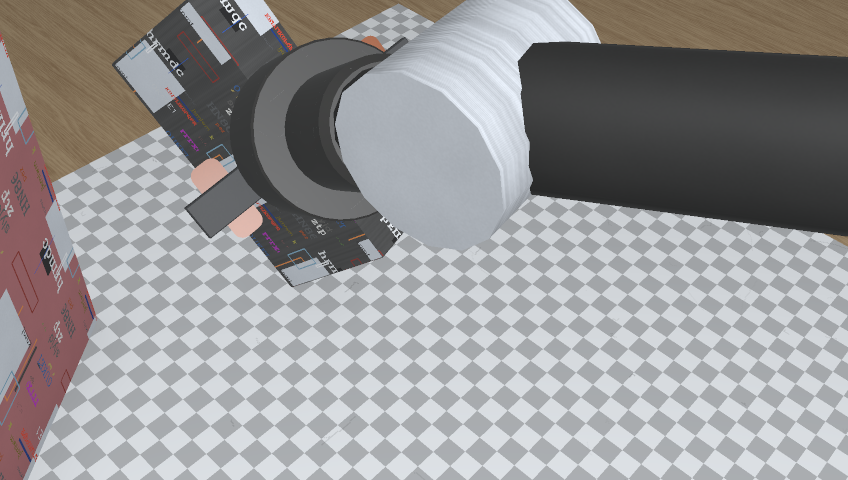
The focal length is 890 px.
Say the depth of the point at x=220, y=213. In centimetres, please. 39 centimetres
Checking: how far is the point at x=173, y=165 from the point at x=676, y=167? In centimetres, please. 49 centimetres
Report the point-to-point distance between the point at x=279, y=12 and the point at x=496, y=451. In centimetres, please. 213 centimetres
Along the viewing direction, how far away is the point at x=356, y=21? In centimetres, please. 242 centimetres
